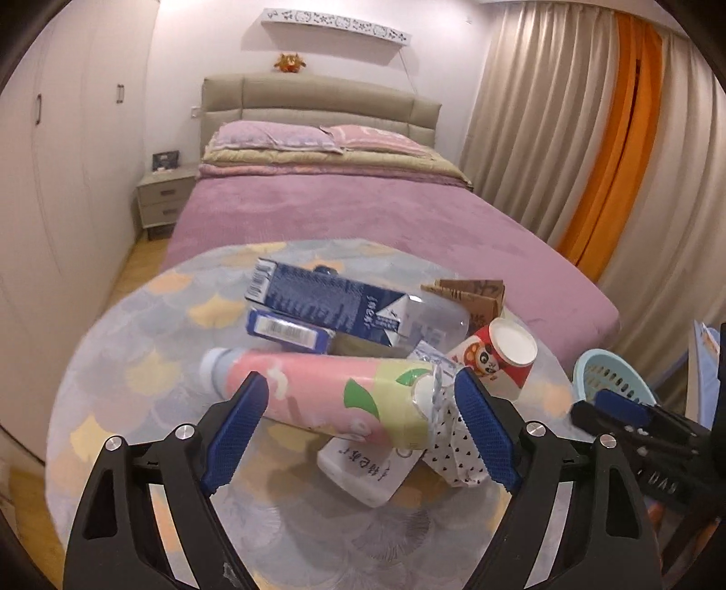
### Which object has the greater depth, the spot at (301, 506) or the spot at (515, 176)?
The spot at (515, 176).

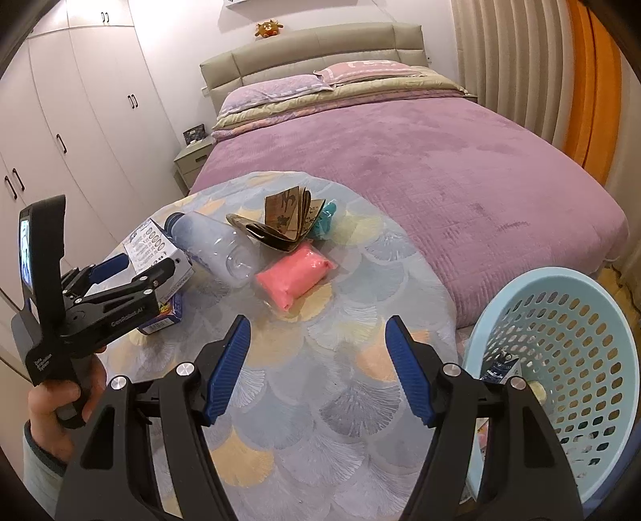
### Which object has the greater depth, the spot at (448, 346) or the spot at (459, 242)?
The spot at (459, 242).

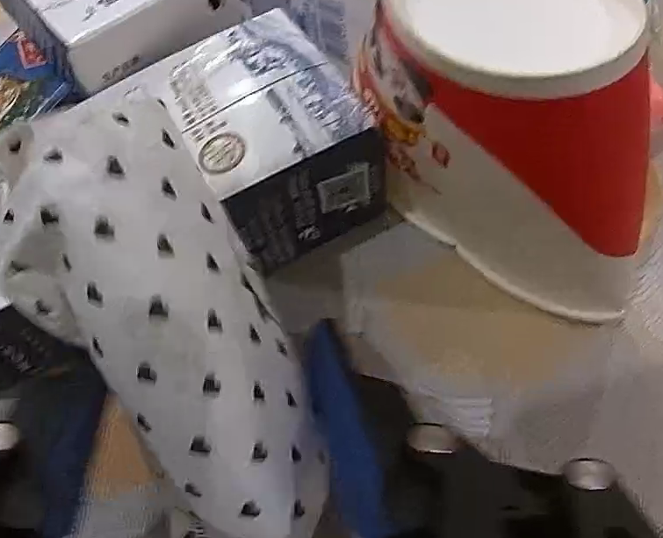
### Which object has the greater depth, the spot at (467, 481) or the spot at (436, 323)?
The spot at (436, 323).

